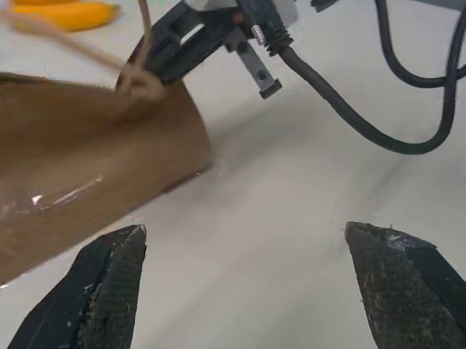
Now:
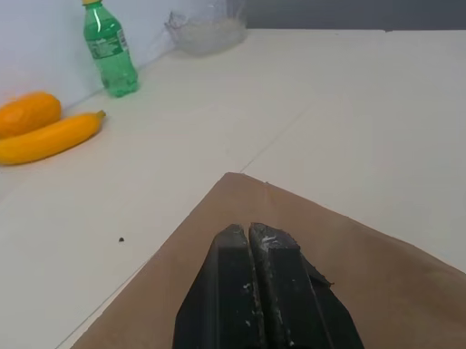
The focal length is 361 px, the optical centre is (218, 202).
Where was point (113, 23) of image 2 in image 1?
out of view
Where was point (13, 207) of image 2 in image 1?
[17, 65]
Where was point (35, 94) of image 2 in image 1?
out of view
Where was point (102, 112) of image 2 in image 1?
[117, 6]
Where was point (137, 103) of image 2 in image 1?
[152, 7]
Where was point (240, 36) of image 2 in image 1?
out of view
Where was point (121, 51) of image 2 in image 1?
out of view
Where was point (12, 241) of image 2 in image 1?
hidden
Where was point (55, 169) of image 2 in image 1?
[62, 44]
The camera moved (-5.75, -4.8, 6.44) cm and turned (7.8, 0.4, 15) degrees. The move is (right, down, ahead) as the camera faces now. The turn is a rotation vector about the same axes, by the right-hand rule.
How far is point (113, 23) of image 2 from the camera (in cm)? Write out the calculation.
Same point in image 1: out of view, so can't triangulate
Estimated depth ≈ 54.8 cm
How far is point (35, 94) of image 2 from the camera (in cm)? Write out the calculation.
Same point in image 1: out of view, so can't triangulate
Estimated depth ≈ 55.0 cm
